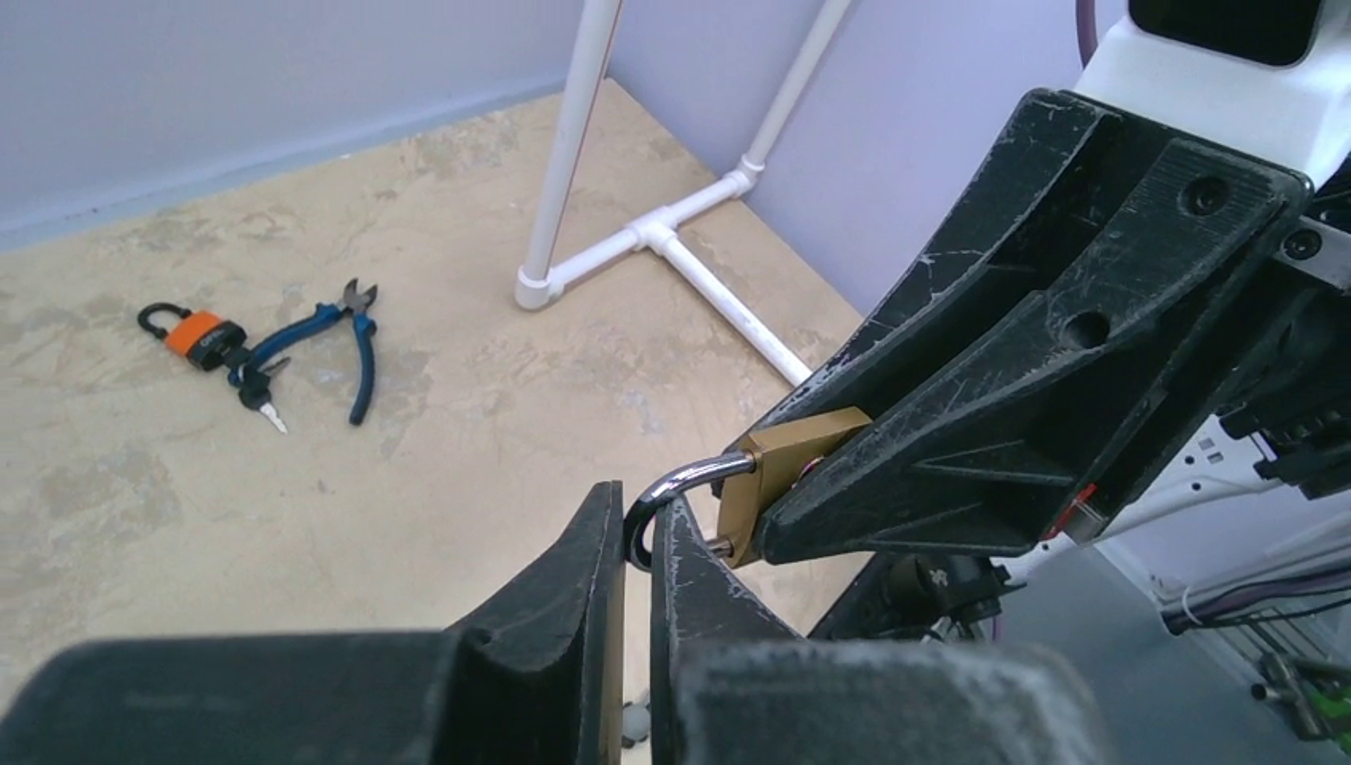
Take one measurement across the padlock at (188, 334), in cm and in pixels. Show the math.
True size ~ 10.5 cm
Endpoints: (138, 313), (246, 358)
Apparent size = sqrt((246 - 138)**2 + (358 - 313)**2) = 117 px
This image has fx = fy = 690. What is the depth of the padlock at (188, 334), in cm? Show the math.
Depth = focal length * true size / apparent size = 690 * 10.5 / 117 = 61.9 cm
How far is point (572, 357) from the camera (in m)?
0.711
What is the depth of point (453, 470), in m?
0.606
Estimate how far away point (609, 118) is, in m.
0.936
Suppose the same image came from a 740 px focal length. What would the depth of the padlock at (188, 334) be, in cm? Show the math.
Depth = focal length * true size / apparent size = 740 * 10.5 / 117 = 66.4 cm
